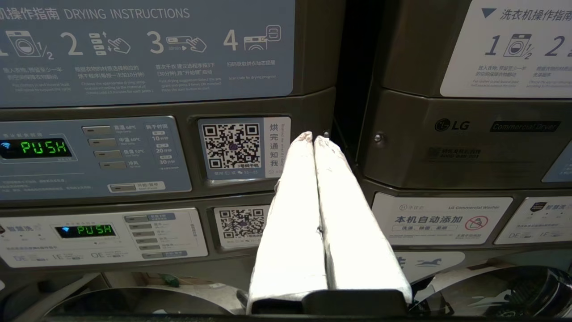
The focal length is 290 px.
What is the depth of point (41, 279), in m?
0.462
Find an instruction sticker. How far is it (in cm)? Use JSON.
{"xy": [426, 222], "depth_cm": 43.1}
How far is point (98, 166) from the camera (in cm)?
32.4
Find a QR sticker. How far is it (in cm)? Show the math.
Pixel: (231, 140)
Edges: (205, 146), (260, 145)
Size in the image = sqrt((260 - 205)**2 + (146 - 145)**2) = 55 px
Real size ~ 6.1 cm
Depth = focal length * real size / size in the image = 290 * 6.1 / 55 = 32.2 cm
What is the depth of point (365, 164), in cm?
39.8
